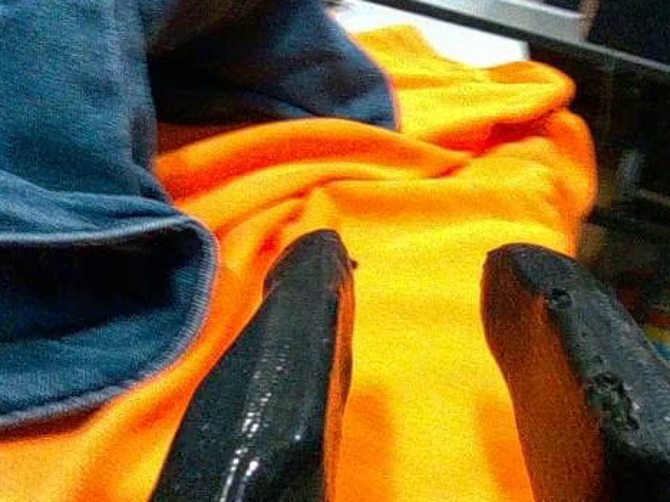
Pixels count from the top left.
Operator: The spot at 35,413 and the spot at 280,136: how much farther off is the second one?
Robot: 10.9 cm
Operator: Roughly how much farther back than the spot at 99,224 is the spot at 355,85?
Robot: 12.4 cm
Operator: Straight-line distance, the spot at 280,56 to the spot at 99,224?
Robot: 13.2 cm
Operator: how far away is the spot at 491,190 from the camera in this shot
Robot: 25.9 cm
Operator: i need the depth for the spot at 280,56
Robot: 24.5 cm
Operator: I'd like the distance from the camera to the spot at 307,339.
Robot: 6.9 cm
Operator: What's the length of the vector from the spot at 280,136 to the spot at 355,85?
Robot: 5.5 cm
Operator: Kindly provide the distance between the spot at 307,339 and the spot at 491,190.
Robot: 20.8 cm
